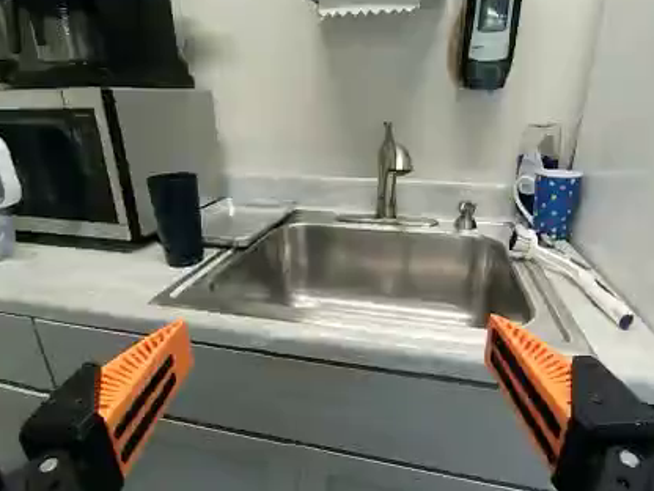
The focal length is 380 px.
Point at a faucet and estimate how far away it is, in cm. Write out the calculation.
Location: (387, 178)
Opposite edges: (392, 221), (396, 142)
Size in the image = sqrt((396 - 392)^2 + (221 - 142)^2) = 79 px
Physical size ≈ 19.1 cm
Distance from the camera = focal length * physical size / size in the image = 380 * 19.1 / 79 = 91.9 cm
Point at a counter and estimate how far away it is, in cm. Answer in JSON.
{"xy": [69, 291], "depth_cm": 63.5}
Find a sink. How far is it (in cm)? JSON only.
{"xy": [370, 274], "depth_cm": 95.6}
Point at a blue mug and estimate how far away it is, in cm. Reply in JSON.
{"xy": [555, 202], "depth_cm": 78.8}
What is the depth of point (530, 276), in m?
0.663
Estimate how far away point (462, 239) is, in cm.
87.9
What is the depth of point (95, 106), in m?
0.674
